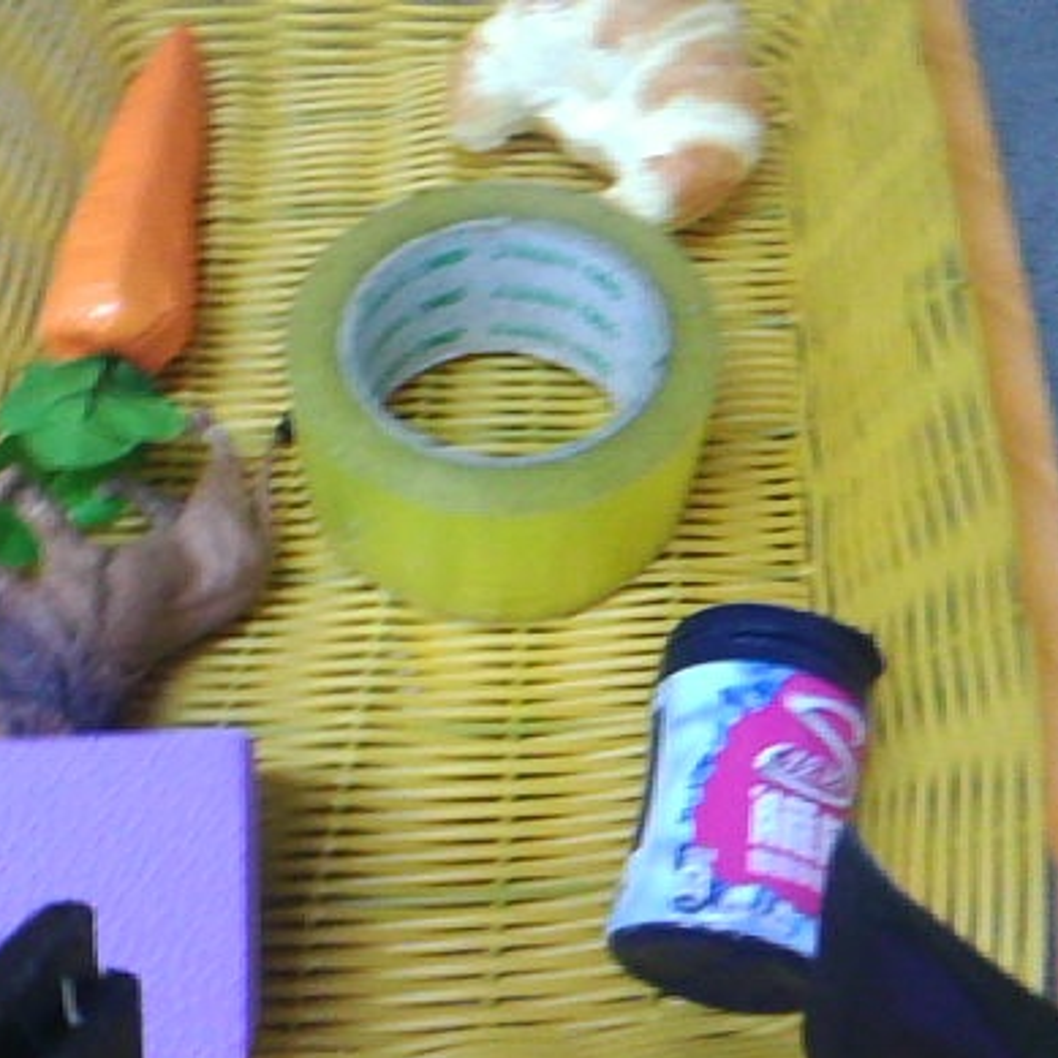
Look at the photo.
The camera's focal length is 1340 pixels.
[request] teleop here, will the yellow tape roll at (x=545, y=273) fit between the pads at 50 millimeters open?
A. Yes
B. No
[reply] B
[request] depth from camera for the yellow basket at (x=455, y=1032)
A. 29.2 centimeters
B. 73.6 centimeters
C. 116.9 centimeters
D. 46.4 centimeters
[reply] A
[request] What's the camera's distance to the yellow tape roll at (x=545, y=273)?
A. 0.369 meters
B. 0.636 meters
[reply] A
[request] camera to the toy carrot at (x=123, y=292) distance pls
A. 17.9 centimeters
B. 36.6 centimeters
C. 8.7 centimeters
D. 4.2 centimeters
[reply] B
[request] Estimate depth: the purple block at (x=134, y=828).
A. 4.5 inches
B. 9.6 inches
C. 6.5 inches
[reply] B
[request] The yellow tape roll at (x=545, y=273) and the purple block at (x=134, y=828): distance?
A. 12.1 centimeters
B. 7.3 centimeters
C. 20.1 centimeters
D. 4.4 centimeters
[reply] C
